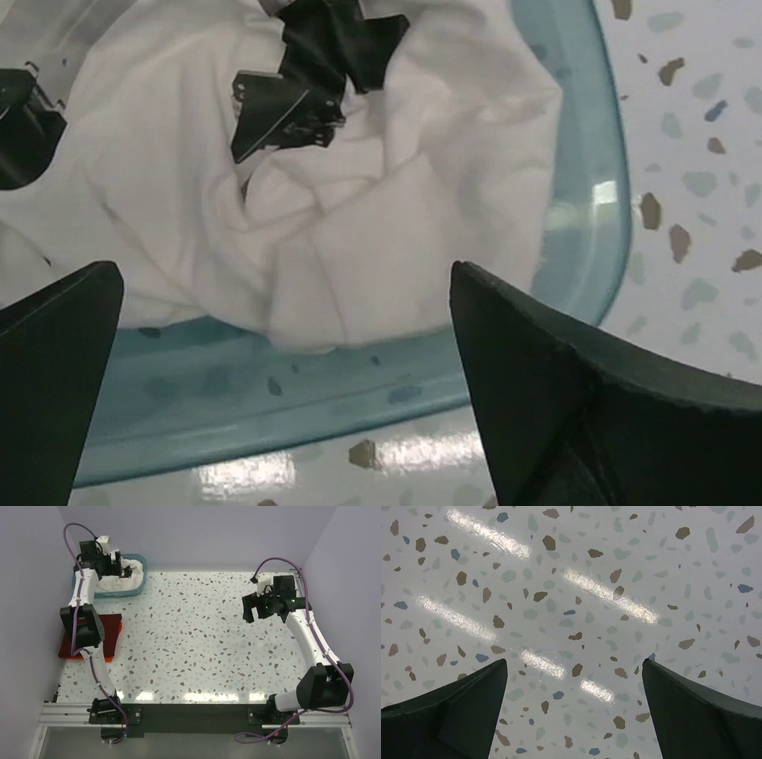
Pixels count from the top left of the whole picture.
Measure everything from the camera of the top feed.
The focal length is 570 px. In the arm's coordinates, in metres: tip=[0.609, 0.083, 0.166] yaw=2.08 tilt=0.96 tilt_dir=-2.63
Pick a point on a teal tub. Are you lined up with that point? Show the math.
Teal tub: at (575, 89)
Where the gripper would land if it went straight down: (293, 263)
Gap right in the image: about 0.118 m
Gap up in the image: about 0.073 m
Image right, in the arm's axes = (cos(yaw), sin(yaw)) = (cos(2.08), sin(2.08)) = (-0.487, 0.873)
Image up, in the arm's axes = (-sin(yaw), cos(yaw)) = (-0.873, -0.487)
Move = gap right * image right + gap up * image up = 0.118 * (-0.487, 0.873) + 0.073 * (-0.873, -0.487) = (-0.121, 0.067) m
Goal = tip + move = (0.609, 0.083) + (-0.121, 0.067) = (0.488, 0.150) m
Distance to move = sqrt((-0.121)^2 + 0.067^2) = 0.138 m
Lined up (within 0.02 m)? 0.138 >= 0.02, so no
